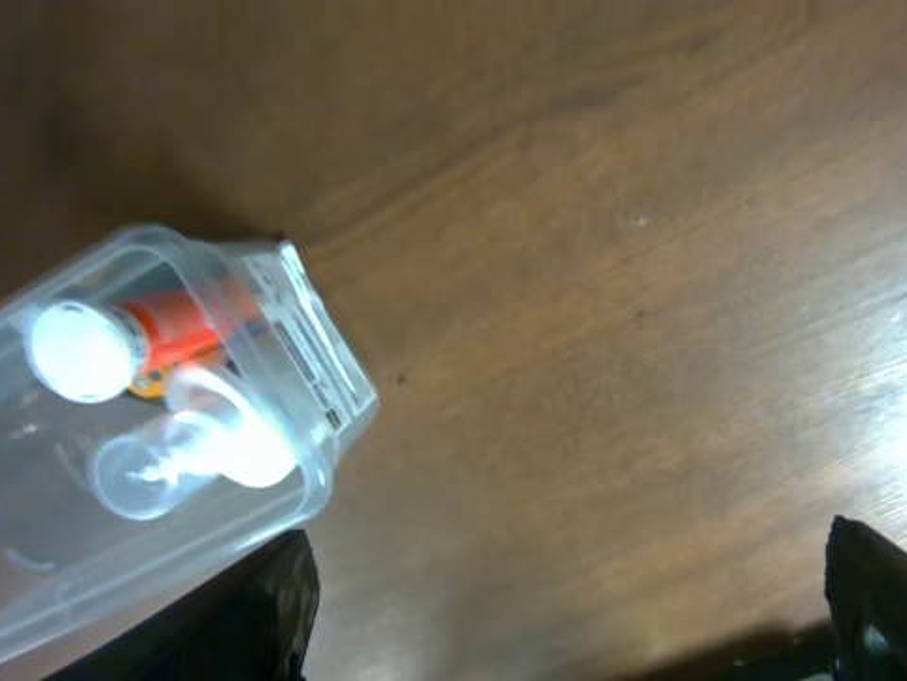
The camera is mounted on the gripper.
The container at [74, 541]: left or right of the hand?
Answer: left
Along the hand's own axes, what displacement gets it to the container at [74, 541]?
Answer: left: 30.3 cm / down: 20.9 cm / forward: 22.5 cm
